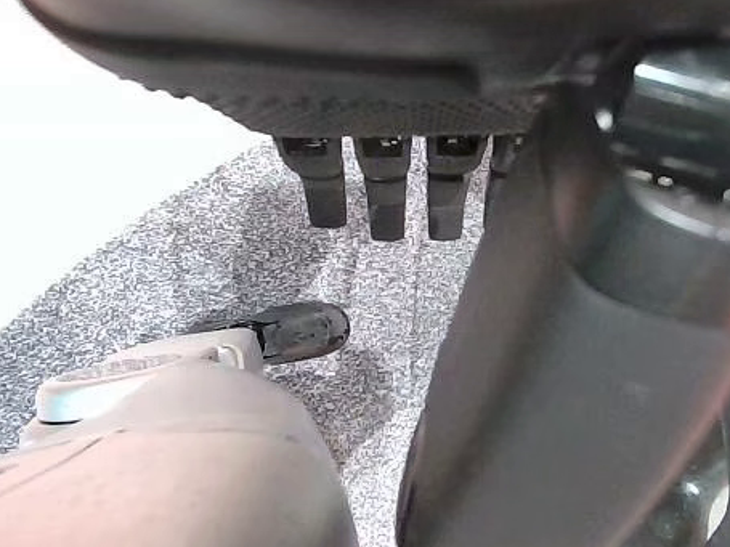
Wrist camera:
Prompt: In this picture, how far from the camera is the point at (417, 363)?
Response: 59.1 centimeters

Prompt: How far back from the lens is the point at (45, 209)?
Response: 54.7 centimeters

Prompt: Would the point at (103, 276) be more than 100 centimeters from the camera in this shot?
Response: no

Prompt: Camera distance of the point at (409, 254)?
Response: 59.0 centimeters

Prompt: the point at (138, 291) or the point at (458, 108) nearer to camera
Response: the point at (458, 108)

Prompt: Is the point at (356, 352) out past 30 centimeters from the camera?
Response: yes

